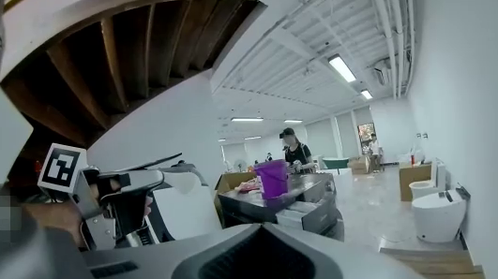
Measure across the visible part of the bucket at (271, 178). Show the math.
Actual size ≈ 12.2 cm
Edges: (261, 183), (286, 175)
Size in the image = √((286 − 261)² + (183 − 175)²) = 26 px
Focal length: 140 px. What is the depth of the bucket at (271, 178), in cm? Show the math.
Distance from the camera = focal length × actual size ÷ size in the image = 140 × 12.2 ÷ 26 = 65.7 cm
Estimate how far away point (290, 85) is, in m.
3.198
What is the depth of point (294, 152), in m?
1.855
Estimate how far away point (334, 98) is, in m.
4.361
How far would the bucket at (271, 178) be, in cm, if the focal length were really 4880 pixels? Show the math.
Distance from the camera = focal length × actual size ÷ size in the image = 4880 × 12.2 ÷ 26 = 2289.8 cm
